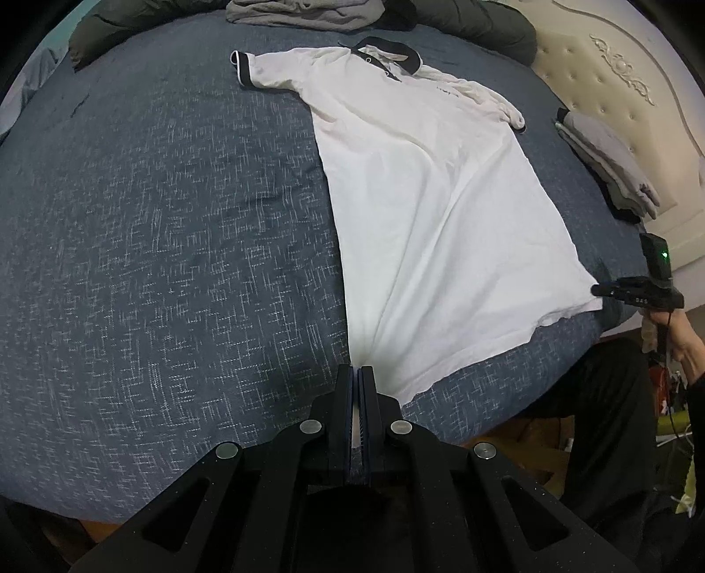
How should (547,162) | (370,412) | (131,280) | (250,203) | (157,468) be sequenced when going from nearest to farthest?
1. (370,412)
2. (157,468)
3. (131,280)
4. (250,203)
5. (547,162)

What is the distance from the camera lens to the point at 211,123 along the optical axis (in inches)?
9.81

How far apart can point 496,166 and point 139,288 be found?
49.2 centimetres

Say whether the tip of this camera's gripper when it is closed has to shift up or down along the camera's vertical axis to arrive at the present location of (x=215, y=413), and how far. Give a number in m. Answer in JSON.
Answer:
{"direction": "down", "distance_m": 0.054}

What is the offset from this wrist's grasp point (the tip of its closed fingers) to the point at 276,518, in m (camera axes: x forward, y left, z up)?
(-0.085, 0.018, -0.016)

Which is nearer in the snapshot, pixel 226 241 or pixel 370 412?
pixel 370 412

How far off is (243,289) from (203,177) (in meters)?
0.13

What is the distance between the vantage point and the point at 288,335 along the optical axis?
21.1 centimetres

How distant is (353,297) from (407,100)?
338mm

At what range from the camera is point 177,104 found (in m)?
0.25

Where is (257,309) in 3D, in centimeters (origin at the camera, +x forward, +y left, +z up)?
(21.0, 7.8, -0.9)

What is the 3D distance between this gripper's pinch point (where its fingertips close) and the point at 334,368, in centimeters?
8.9

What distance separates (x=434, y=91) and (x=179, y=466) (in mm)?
633

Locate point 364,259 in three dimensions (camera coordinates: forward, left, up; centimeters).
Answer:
(24.1, -1.0, 3.5)

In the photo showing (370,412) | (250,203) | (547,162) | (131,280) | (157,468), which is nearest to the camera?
(370,412)

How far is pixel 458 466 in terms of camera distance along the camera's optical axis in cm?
6.5

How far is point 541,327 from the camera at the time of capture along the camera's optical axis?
287mm

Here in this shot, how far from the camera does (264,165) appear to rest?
9.88 inches

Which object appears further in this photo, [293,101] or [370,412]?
[293,101]

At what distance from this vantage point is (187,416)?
16.8 cm

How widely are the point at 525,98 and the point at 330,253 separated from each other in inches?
34.55

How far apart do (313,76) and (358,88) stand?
0.225ft

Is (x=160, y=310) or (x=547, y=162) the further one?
(x=547, y=162)

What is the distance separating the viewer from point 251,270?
0.718ft

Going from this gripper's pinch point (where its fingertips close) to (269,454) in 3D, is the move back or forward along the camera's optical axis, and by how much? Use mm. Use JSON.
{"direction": "back", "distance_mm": 62}

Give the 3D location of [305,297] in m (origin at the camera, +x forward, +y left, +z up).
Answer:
(0.226, 0.040, 0.001)

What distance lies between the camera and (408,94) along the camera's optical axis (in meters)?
0.34
